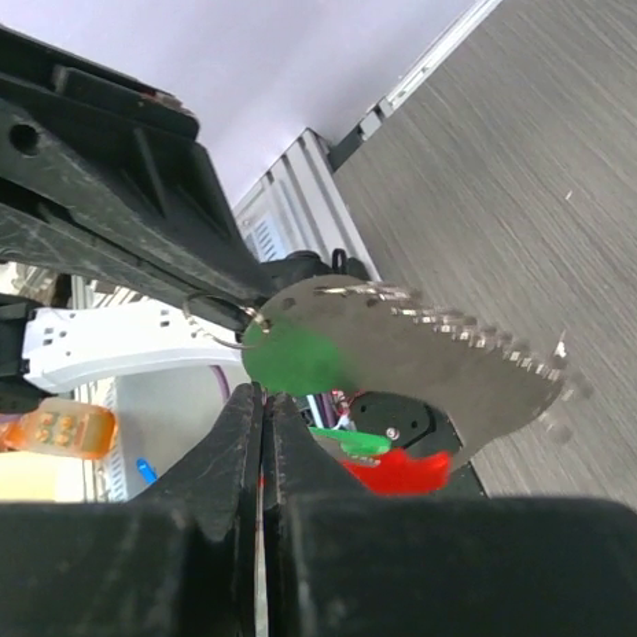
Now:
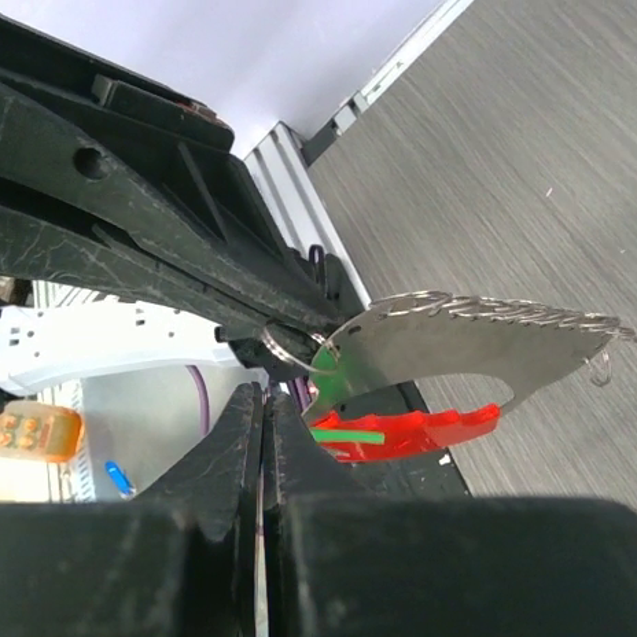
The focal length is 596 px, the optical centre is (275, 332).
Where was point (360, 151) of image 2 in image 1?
[383, 156]
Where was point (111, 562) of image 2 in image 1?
on the gripper
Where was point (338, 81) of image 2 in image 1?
[364, 87]
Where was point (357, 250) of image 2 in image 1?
[380, 254]
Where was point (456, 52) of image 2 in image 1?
[479, 57]
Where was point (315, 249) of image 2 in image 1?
[338, 253]
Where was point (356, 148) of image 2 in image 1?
[379, 153]
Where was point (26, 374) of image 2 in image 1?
[58, 371]
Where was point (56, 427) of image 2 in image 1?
[91, 425]
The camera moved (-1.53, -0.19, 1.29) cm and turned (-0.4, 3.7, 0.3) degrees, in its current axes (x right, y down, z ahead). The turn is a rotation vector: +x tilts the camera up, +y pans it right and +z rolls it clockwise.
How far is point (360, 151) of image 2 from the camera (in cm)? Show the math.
Same point in image 1: (383, 156)
Lens distortion: small
Without the rotation = (383, 156) rotated by (0.4, -3.7, -0.3) degrees = (343, 153)
Parallax in x = 343 - 360 = -17 px
Pixels from centre = 343 - 275 = 68 px
Depth = (focal length * move right - pixels from centre * move ahead) / parallax = (596 * (-1.53) - 68 * 1.29) / (-17) = (-911.88 - 87.72) / (-17) = -999.6 / (-17) = 58.8 cm
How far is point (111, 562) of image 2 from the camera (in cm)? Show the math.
Same point in image 1: it moves with the camera, so can't triangulate
Estimated depth: about 3.3 cm
